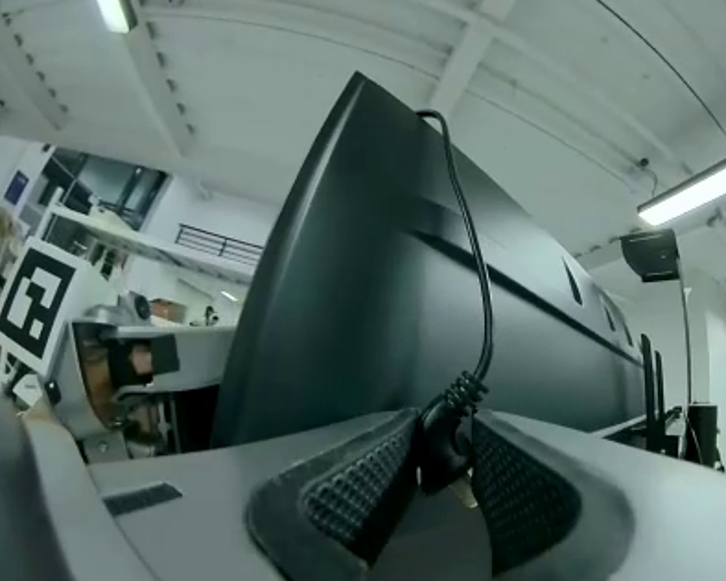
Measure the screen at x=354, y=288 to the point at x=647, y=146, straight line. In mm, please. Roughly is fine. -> That's roughly 1948 millimetres.
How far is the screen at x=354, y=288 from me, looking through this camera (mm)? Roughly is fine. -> The camera is 137 millimetres from the screen at x=354, y=288.
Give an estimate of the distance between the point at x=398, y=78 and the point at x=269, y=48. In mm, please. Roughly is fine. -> About 758 millimetres.
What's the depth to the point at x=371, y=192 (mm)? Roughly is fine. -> The point at x=371, y=192 sits about 155 millimetres away.
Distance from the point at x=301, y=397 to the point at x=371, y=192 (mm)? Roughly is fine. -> I'd say 110 millimetres.
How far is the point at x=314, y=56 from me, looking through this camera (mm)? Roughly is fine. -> Depth: 1285 millimetres.
